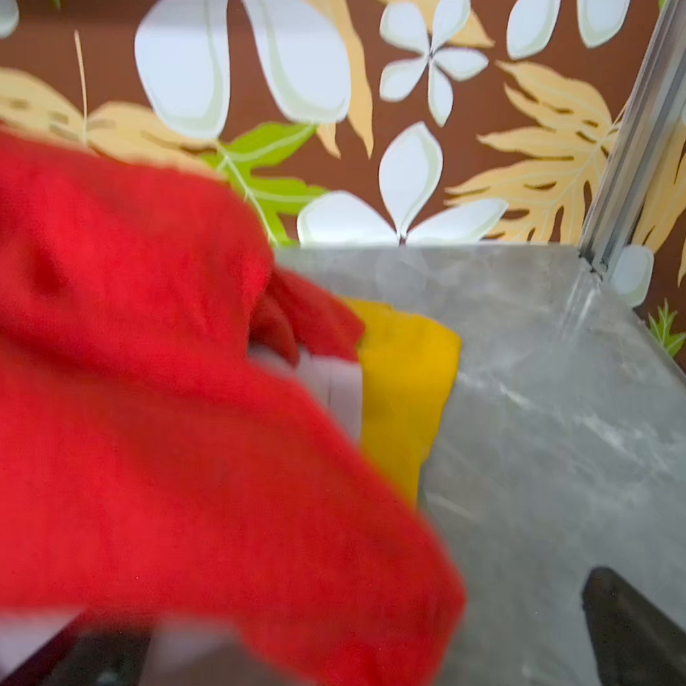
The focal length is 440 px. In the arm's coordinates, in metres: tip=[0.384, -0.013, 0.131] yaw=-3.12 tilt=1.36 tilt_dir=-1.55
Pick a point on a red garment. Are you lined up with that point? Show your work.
Red garment: at (25, 438)
Where the gripper would land if it went straight down: (361, 595)
Offset right in the image ≈ -0.053 m
Offset up in the image ≈ 0.003 m
Image right, in the arm's axes = (cos(yaw), sin(yaw)) = (cos(-3.12), sin(-3.12)) = (-1.000, -0.022)
Image up, in the arm's axes = (-sin(yaw), cos(yaw)) = (0.022, -1.000)
Move = offset right × image right + offset up × image up = -0.053 × (-1.000, -0.022) + 0.003 × (0.022, -1.000) = (0.053, -0.002) m
Goal = tip + move = (0.384, -0.013) + (0.053, -0.002) = (0.437, -0.015) m
Distance to move = √(0.053² + (-0.002)²) = 0.053 m
Lined up (within 0.02 m)? 0.053 ≥ 0.02, so no
